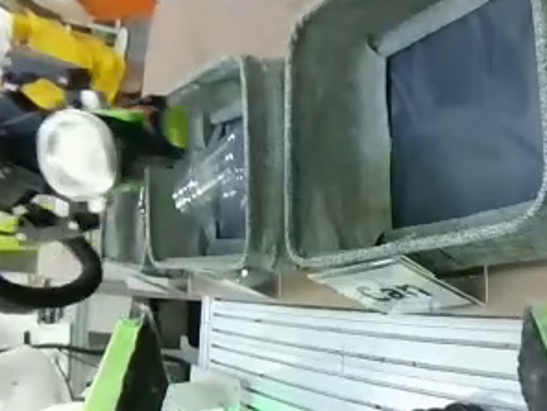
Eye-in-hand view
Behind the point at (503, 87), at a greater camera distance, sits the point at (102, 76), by 233.8 centimeters.
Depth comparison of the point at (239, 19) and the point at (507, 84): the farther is the point at (239, 19).
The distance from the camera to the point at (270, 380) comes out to 103.5 centimeters.
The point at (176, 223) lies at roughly 90.7 centimeters from the camera.
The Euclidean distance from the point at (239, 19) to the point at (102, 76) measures 199.5 centimeters.
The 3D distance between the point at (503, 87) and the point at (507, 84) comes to 0.4 centimeters.
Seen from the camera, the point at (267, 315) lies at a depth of 106.8 centimeters.
